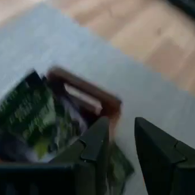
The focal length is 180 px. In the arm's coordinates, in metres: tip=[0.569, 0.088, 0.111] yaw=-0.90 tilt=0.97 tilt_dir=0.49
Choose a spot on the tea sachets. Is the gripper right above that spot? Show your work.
Tea sachets: pixel (30, 118)
Spot straight below the gripper: (94, 164)
Offset right in the picture ≈ -0.061 m
Offset up in the picture ≈ 0.015 m
Picture right, in the arm's axes = (cos(yaw), sin(yaw)) = (cos(-0.90), sin(-0.90)) = (0.622, -0.783)
Picture up, in the arm's axes = (-sin(yaw), cos(yaw)) = (0.783, 0.622)
Move = offset right × picture right + offset up × picture up = -0.061 × (0.622, -0.783) + 0.015 × (0.783, 0.622) = (-0.026, 0.057) m
Goal = tip + move = (0.569, 0.088) + (-0.026, 0.057) = (0.543, 0.145) m
Length of the move = √((-0.026)² + 0.057²) = 0.063 m
Lined up (within 0.02 m)? 0.063 ≥ 0.02, so no
